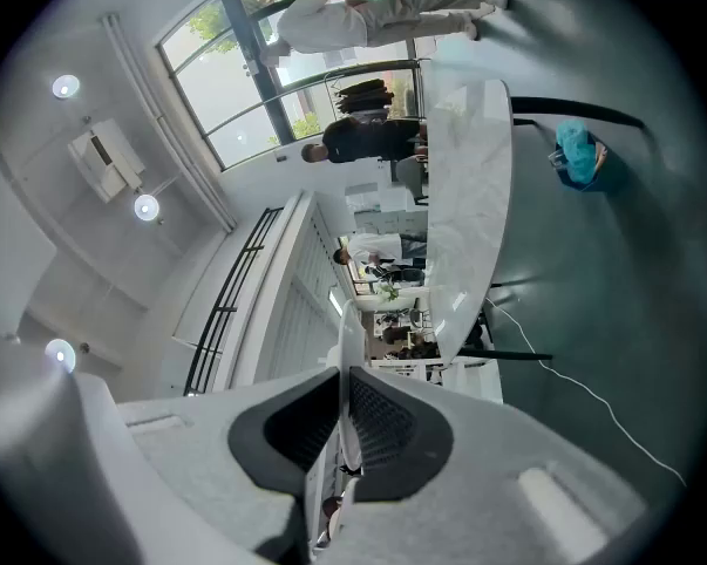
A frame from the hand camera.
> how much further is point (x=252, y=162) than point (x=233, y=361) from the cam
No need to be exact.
About 4 ft
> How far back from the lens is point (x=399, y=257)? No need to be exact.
About 7 ft
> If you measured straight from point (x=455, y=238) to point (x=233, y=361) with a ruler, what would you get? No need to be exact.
About 7 ft
